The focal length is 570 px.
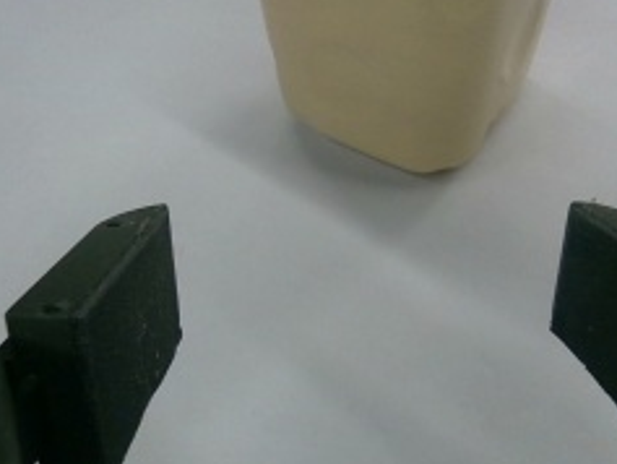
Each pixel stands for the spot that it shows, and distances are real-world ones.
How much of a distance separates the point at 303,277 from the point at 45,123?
5.67 inches

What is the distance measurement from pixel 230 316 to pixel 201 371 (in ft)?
0.067

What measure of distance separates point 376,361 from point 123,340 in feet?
0.354

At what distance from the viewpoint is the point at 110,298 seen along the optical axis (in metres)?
0.078

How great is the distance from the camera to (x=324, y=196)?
214 mm

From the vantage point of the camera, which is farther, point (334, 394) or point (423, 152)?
point (423, 152)

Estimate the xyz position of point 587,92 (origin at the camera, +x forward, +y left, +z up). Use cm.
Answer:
(23.0, -11.5, 5.7)

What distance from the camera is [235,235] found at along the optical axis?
0.685 feet

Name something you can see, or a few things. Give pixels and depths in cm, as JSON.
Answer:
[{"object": "cup", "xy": [407, 48], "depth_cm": 16.6}]

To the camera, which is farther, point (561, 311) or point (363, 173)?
point (363, 173)

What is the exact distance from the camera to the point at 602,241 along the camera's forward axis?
0.295ft

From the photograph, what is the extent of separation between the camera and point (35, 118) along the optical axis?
258 mm

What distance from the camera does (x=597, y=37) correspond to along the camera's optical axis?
24.8 centimetres

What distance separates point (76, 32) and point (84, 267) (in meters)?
0.250

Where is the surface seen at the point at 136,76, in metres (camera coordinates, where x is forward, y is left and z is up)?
(0.267, 0.079, 0.071)

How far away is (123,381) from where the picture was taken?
0.267ft

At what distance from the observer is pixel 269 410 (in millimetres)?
170

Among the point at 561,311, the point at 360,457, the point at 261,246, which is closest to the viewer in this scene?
the point at 561,311
